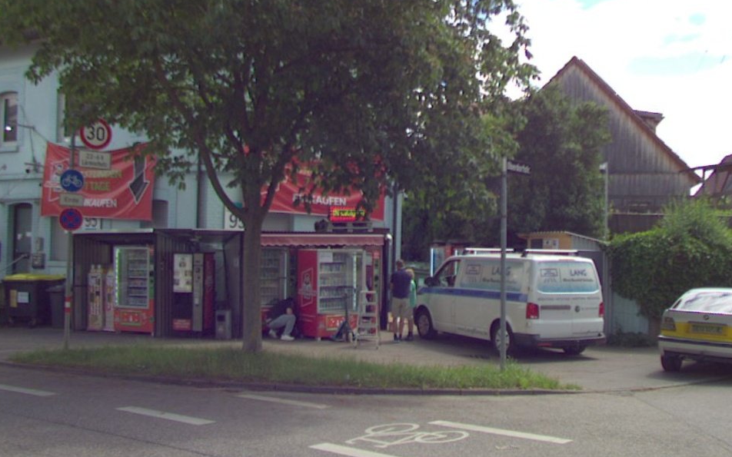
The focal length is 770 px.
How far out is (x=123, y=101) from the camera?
1216 centimetres

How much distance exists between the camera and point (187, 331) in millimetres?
16831

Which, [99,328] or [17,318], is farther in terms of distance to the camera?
[17,318]

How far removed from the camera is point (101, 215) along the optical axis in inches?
762

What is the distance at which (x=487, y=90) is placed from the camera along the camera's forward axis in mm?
12594

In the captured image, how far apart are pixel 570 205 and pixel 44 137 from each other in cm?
1391

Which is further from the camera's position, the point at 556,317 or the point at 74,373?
the point at 556,317

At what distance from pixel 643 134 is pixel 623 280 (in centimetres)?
1138

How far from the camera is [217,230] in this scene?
59.6 ft

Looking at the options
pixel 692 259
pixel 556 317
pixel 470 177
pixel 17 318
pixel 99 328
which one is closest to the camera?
pixel 470 177

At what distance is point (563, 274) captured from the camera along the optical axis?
554 inches

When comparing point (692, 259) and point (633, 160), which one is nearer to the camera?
point (692, 259)

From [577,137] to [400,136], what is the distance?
27.7 ft

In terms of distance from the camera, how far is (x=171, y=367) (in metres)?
11.4

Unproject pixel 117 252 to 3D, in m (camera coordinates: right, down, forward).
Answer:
(-5.69, 0.53, 17.61)

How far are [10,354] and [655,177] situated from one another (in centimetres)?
2102

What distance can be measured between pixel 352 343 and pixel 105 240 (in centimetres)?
652

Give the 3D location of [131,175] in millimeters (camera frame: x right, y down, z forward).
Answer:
(-5806, -1280, 19061)

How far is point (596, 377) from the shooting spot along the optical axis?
39.9ft

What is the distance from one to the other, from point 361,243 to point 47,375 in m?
7.79

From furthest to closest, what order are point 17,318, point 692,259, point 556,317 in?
point 17,318
point 692,259
point 556,317

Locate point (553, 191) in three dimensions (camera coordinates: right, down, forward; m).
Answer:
(4.58, -0.87, 18.71)

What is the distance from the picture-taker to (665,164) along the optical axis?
26.5 m
